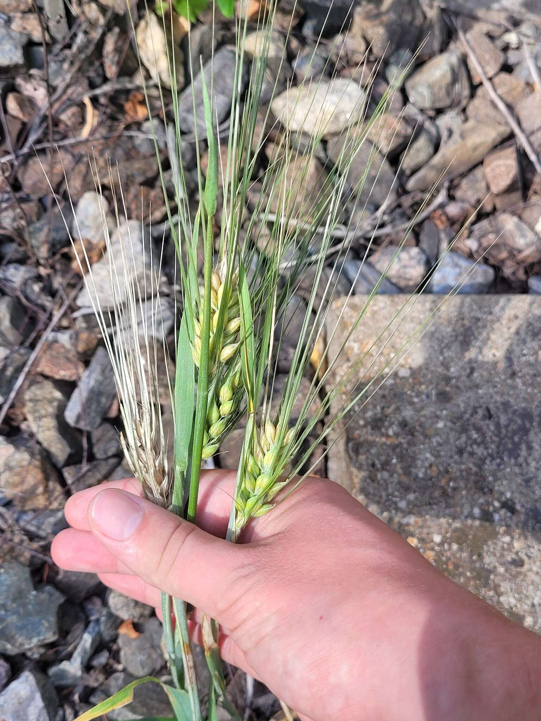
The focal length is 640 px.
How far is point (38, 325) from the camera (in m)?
0.450
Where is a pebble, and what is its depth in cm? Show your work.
Location: (459, 154)
Edges: (407, 189), (500, 125)
Span in pixels = √((500 − 407)² + (189 − 125)²) = 113 px
Real span ≈ 9.2 cm
Depth = focal length × real span / span in pixels = 640 × 9.2 / 113 = 52.1 cm
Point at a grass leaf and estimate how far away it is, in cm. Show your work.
Location: (183, 403)
Edges: (180, 497), (185, 313)
Span in pixels = √((185 − 180)² + (497 − 313)²) = 184 px
Real span ≈ 8.5 cm
Depth = focal length × real span / span in pixels = 640 × 8.5 / 184 = 29.6 cm
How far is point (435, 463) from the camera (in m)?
0.409
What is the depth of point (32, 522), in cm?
41.4
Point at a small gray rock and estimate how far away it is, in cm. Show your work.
Location: (218, 89)
Edges: (185, 132), (234, 50)
Span in pixels = √((234 − 185)² + (132 − 50)²) = 96 px
Real span ≈ 7.4 cm
Depth = focal length × real span / span in pixels = 640 × 7.4 / 96 = 49.3 cm
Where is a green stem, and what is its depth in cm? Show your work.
Location: (201, 380)
Edges: (192, 520), (212, 215)
Span in pixels = √((212 − 192)² + (520 − 215)²) = 306 px
Real span ≈ 13.1 cm
Depth = focal length × real span / span in pixels = 640 × 13.1 / 306 = 27.4 cm
